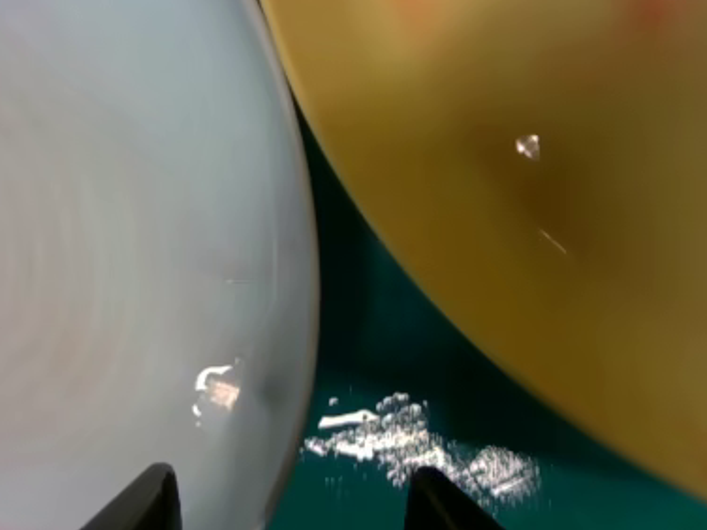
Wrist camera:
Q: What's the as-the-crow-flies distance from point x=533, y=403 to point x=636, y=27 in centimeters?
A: About 5.8 cm.
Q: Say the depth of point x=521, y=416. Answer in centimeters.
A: Its depth is about 10.5 cm.
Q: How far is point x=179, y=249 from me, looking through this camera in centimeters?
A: It's roughly 10.9 cm from the lens.
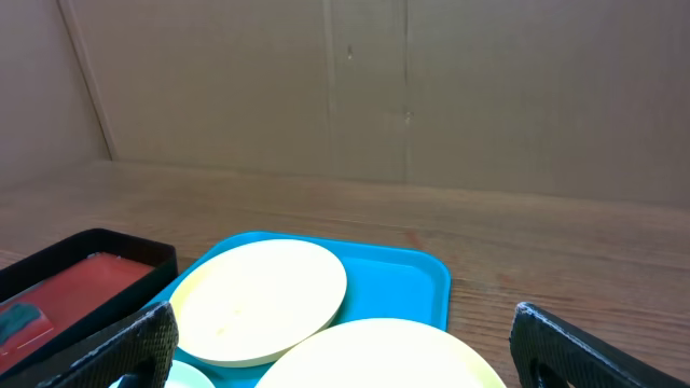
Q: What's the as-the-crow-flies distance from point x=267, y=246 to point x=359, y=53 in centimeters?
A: About 35.5 cm.
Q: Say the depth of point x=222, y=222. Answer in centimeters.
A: Its depth is about 56.5 cm.
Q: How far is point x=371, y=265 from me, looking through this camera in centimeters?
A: It's roughly 42.7 cm from the lens.
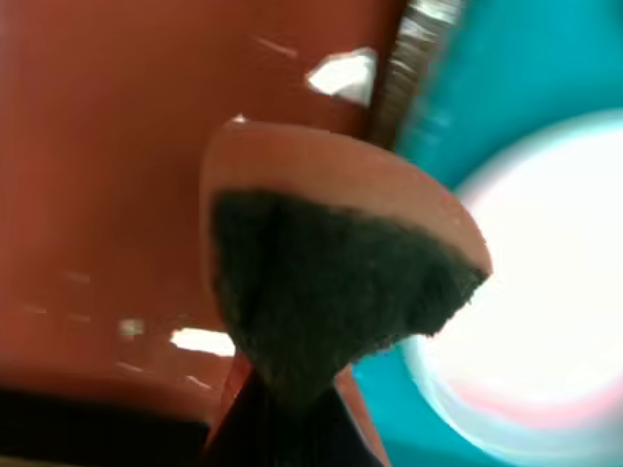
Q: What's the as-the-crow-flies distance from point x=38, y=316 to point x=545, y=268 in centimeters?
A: About 25.7 cm.
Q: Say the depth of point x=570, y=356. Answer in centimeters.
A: Its depth is about 24.2 cm.
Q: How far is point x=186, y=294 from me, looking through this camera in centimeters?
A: It's roughly 21.9 cm from the lens.
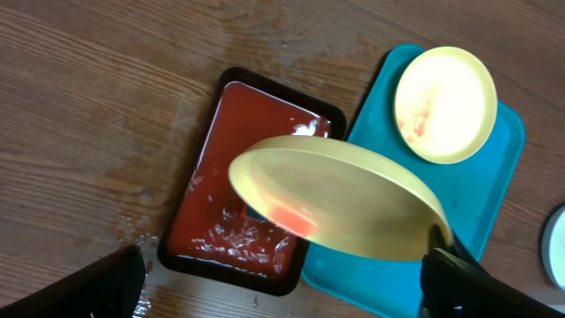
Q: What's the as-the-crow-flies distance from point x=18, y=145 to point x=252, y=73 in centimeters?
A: About 30.1 cm.
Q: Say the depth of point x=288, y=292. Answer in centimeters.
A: Its depth is about 38.4 cm.
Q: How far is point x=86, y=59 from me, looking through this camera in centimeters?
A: It's roughly 36.4 cm from the lens.
